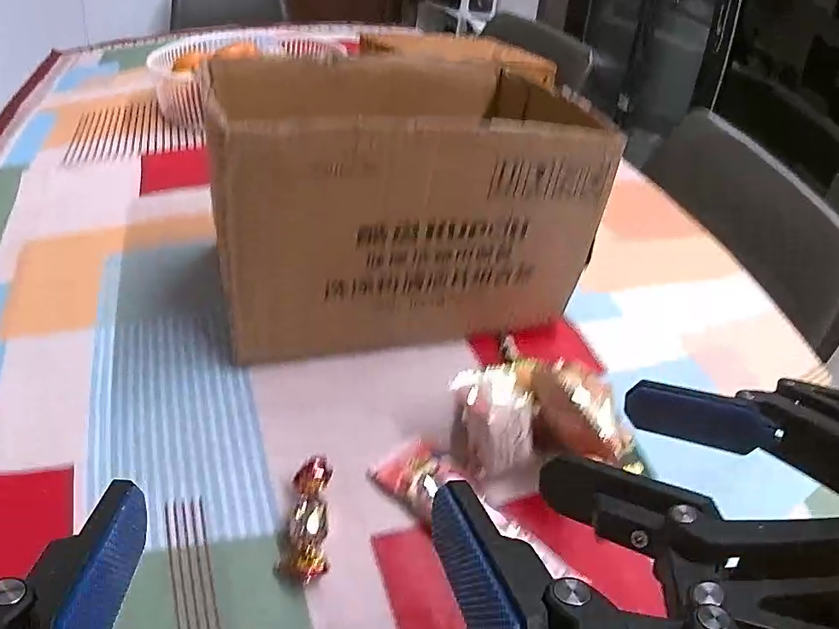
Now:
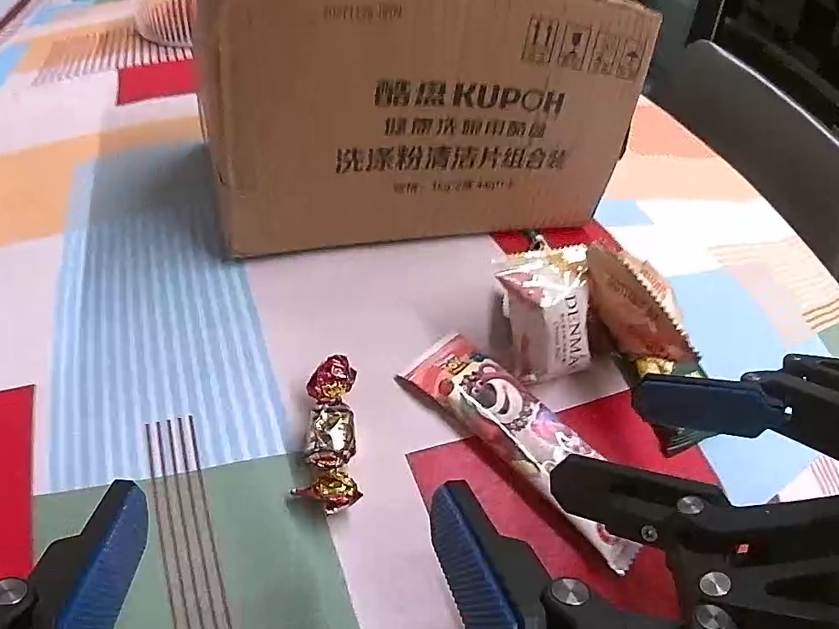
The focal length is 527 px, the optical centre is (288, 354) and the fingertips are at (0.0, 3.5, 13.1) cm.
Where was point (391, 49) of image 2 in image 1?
[370, 199]
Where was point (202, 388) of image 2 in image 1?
[210, 477]
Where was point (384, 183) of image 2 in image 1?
[366, 304]
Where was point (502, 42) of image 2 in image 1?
[470, 183]
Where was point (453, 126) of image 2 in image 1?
[426, 255]
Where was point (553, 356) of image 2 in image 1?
[498, 459]
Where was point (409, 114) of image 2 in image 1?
[387, 249]
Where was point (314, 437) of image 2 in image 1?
[296, 521]
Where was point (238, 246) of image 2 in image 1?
[244, 353]
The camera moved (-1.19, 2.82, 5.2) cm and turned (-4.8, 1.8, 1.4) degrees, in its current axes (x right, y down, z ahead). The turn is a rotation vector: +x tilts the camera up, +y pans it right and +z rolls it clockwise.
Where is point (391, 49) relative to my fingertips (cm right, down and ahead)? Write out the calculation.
Same point in image 1: (370, 199)
Lens distortion: too large to triangulate
Depth by eye ≈ 18.5 cm
Right of the camera ≈ 4.2 cm
Down from the camera ≈ -12.3 cm
Offset = (right, down, depth) - fingertips = (4.2, -12.3, 18.5) - (0.0, 3.5, 13.1) = (4.2, -15.8, 5.4) cm
Between the fingers? no
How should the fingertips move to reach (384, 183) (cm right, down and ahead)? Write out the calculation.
Same point in image 1: (366, 304)
Lens distortion: too large to triangulate
Depth by eye ≈ 23.8 cm
Right of the camera ≈ 4.5 cm
Down from the camera ≈ -8.1 cm
Offset = (right, down, depth) - fingertips = (4.5, -8.1, 23.8) - (0.0, 3.5, 13.1) = (4.5, -11.6, 10.7) cm
Between the fingers? no
